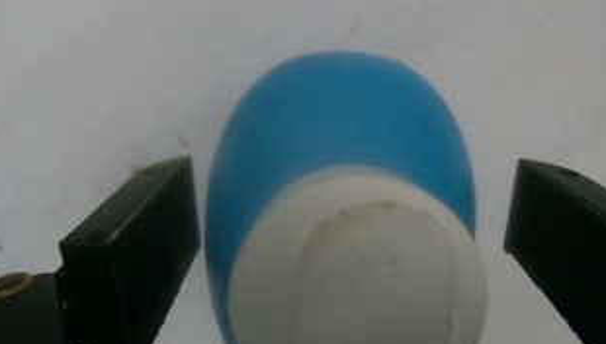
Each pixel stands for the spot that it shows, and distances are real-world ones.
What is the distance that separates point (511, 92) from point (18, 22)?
27.1 cm

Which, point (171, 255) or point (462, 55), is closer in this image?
point (171, 255)

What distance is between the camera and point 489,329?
252 millimetres

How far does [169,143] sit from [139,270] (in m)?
0.17

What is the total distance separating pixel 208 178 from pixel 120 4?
104mm

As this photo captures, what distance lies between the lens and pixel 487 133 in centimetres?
23.5

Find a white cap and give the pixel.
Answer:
(366, 294)

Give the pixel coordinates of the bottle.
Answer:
[341,159]

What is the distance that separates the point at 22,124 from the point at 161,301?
20.5 centimetres

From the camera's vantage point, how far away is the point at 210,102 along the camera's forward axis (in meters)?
0.23

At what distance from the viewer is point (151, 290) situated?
8.2cm

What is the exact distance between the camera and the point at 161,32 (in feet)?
0.75

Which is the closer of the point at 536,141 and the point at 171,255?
the point at 171,255

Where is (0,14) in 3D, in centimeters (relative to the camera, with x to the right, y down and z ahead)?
(-16.2, -8.5, 22.9)

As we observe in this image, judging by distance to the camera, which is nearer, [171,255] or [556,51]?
[171,255]

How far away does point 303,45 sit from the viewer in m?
0.23

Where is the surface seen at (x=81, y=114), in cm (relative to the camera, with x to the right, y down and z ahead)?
(-12.3, -3.2, 23.6)

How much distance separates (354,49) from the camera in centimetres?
22.9

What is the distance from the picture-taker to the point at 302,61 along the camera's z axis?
22.6 cm
